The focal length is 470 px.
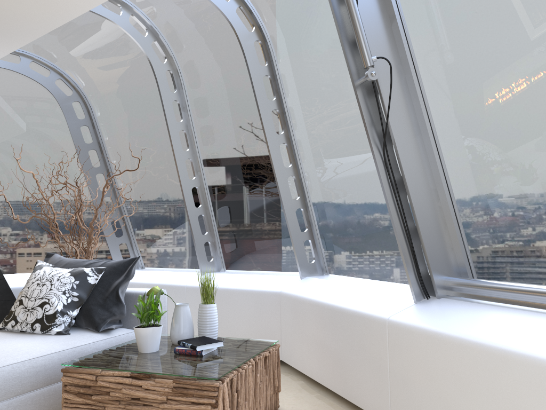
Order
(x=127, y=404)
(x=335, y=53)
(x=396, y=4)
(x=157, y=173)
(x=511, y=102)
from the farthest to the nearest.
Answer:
(x=157, y=173) > (x=335, y=53) > (x=396, y=4) > (x=127, y=404) > (x=511, y=102)

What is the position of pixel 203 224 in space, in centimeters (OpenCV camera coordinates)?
(-76, 21, 514)

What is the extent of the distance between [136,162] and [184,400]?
3.70 metres

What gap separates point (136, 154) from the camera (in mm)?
5463

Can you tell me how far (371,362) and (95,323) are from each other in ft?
6.36

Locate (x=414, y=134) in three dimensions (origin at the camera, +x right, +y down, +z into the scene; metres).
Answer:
(0.79, -0.39, 2.64)

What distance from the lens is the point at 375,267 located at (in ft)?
11.7

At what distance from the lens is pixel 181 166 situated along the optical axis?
4.76 meters

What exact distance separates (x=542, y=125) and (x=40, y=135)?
16.9 feet

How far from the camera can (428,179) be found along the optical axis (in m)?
2.66

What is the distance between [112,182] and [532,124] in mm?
4866

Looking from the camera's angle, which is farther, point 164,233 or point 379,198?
point 164,233

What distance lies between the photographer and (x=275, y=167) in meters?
4.07

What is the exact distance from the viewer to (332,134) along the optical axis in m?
3.58

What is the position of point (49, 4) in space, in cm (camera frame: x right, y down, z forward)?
(-171, -153, 361)

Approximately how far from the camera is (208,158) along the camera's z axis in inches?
191

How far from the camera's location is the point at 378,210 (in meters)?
3.32

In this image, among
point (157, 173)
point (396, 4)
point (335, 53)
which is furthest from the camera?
point (157, 173)

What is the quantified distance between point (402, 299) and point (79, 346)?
2083 millimetres

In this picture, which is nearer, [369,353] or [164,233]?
[369,353]

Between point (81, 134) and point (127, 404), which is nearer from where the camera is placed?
point (127, 404)

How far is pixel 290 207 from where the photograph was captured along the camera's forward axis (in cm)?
415

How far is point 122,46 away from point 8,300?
2.71 meters
